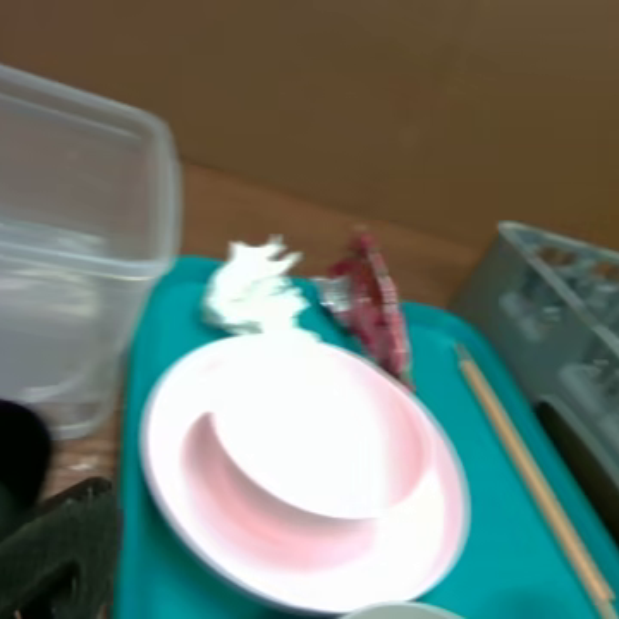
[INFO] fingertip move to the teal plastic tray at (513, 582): right 0.072 m, then down 0.214 m, then forward 0.152 m
